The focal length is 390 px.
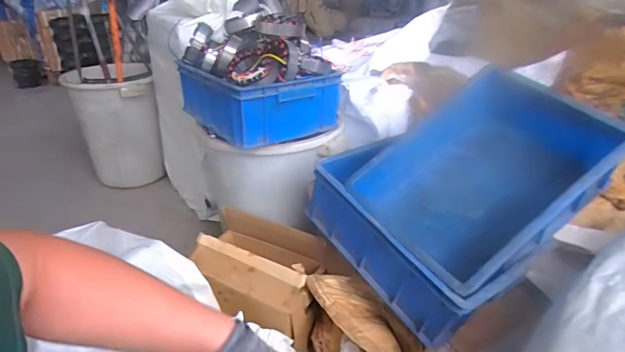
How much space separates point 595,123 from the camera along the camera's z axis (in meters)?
0.703

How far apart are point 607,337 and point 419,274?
257 millimetres

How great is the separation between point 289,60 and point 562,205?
571mm

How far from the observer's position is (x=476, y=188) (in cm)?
80.9

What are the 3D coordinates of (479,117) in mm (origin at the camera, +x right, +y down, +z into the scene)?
(325, -115, 806)

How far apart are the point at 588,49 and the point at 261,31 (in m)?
1.104

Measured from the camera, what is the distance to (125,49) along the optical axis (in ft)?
5.326

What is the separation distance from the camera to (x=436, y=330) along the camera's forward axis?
69.2cm

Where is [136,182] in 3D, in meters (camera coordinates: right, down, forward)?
(-0.849, 0.030, 1.843)

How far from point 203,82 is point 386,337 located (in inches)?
27.42

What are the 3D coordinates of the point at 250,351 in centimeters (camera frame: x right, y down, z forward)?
(-6.8, 19.0, 41.8)

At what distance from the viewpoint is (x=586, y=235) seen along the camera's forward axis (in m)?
0.773

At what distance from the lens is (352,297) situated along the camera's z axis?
85.1 centimetres

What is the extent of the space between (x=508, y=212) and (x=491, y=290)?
192 mm

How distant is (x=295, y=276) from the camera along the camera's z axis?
86.3 centimetres

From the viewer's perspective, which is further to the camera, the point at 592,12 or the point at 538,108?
the point at 592,12

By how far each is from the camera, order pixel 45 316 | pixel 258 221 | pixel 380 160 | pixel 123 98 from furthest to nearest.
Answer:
pixel 123 98 > pixel 258 221 > pixel 380 160 > pixel 45 316

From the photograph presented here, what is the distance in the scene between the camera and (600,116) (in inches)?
27.64

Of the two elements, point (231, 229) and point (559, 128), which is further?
point (231, 229)

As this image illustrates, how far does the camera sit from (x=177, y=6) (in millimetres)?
1192

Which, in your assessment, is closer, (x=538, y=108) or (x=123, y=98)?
(x=538, y=108)

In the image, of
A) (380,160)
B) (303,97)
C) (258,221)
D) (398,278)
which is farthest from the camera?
(258,221)

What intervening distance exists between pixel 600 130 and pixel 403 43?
2.548 feet
